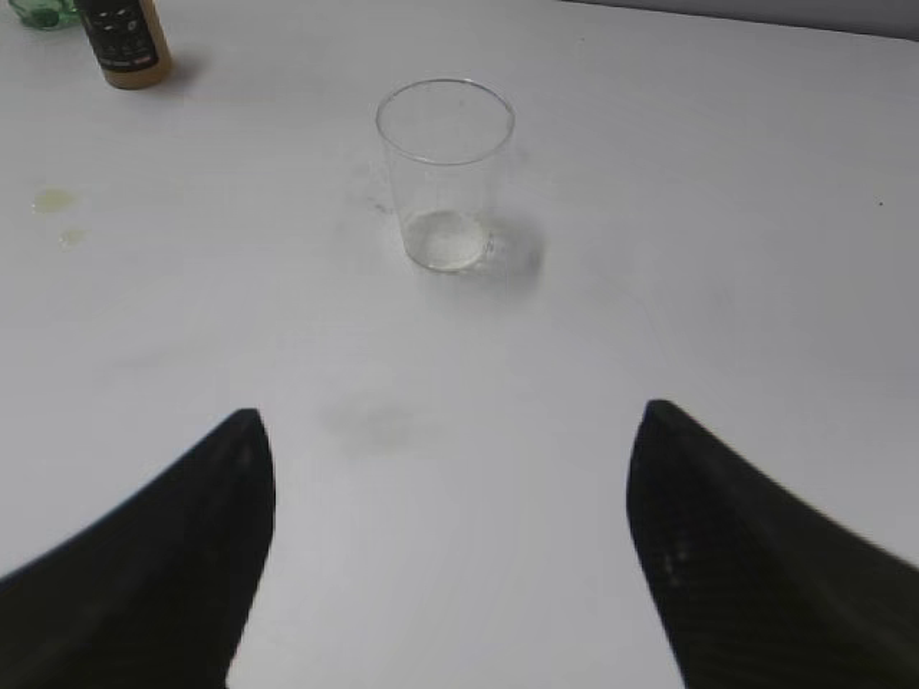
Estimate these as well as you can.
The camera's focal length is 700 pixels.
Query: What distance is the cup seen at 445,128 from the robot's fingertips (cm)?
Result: 32.6
